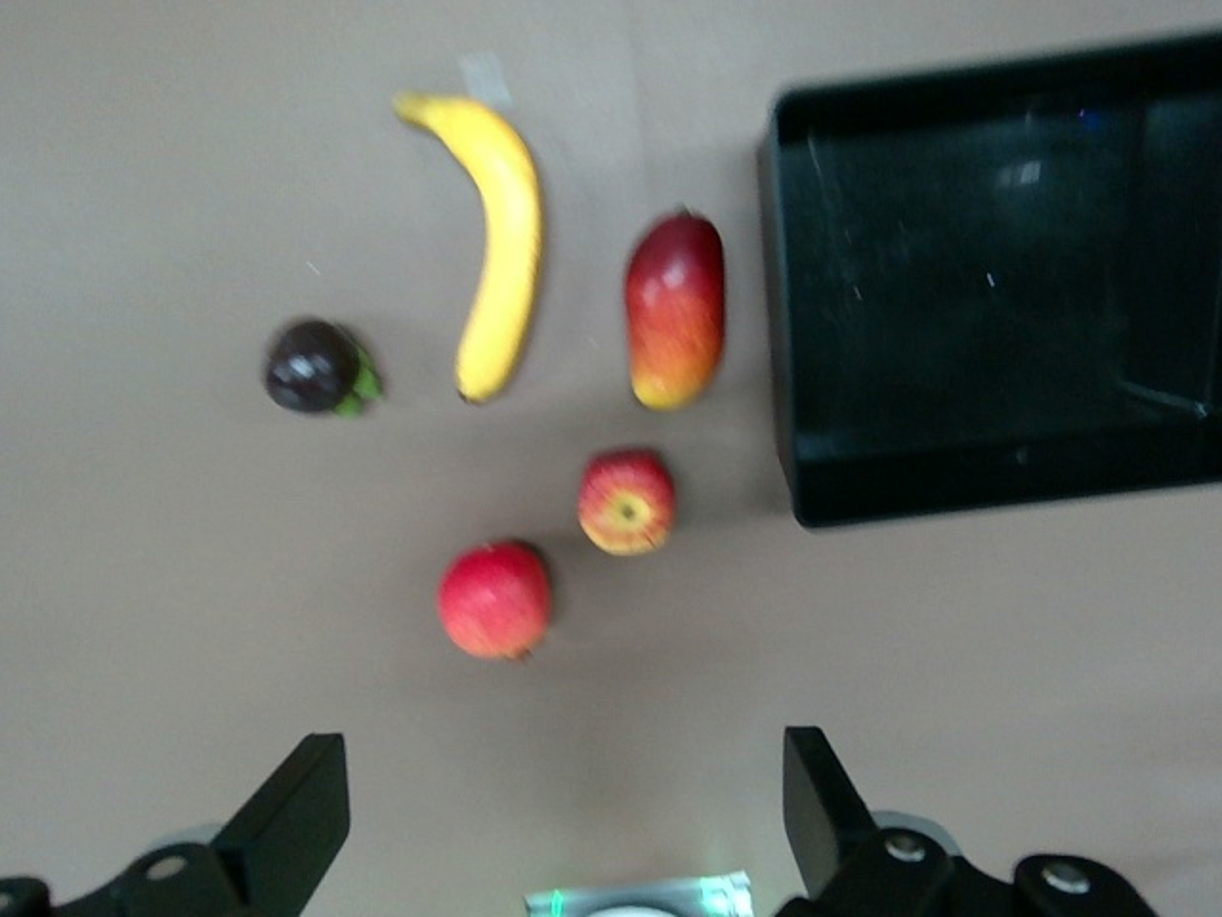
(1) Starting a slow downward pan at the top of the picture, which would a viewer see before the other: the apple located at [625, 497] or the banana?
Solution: the banana
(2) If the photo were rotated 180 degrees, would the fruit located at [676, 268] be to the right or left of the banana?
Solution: left
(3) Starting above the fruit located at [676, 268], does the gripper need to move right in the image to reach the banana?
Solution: no
